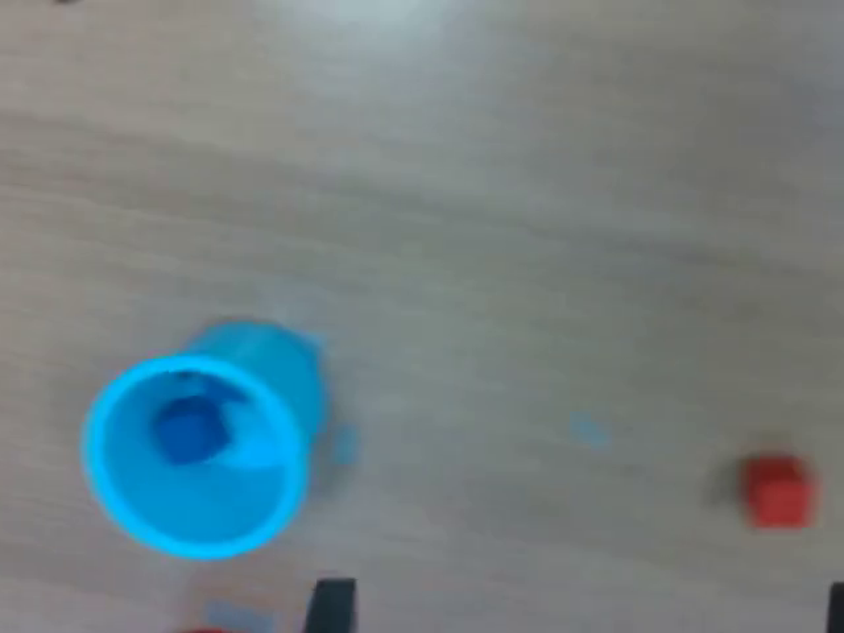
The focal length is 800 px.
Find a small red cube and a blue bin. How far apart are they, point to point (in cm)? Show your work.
Small red cube: at (778, 482), depth ≈ 38.2 cm
Blue bin: at (218, 507), depth ≈ 40.0 cm
Difference in the image plane ≈ 26.9 cm
Depth difference = 40.0 − 38.2 = 1.8 cm
Total distance = √(difference in the image plane² + depth difference²) = √(26.9² + 1.8²) = 27.0 cm
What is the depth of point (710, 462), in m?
0.409
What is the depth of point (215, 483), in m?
0.418
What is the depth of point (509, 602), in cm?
45.1
